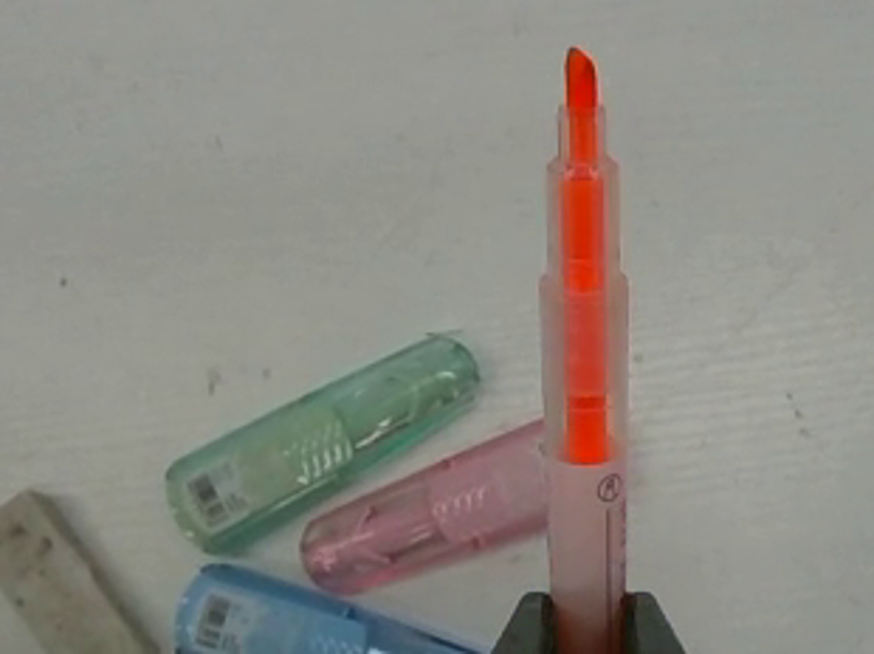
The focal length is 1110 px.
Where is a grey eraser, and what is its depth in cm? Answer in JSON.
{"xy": [60, 593], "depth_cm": 28.1}
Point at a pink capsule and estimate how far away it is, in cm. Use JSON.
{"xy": [427, 508], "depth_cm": 28.0}
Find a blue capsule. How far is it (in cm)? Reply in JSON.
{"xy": [322, 641], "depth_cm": 27.6}
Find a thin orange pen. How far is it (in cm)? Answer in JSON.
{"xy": [576, 283], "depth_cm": 12.7}
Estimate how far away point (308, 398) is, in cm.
28.5
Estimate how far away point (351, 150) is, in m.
0.30
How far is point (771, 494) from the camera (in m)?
0.29
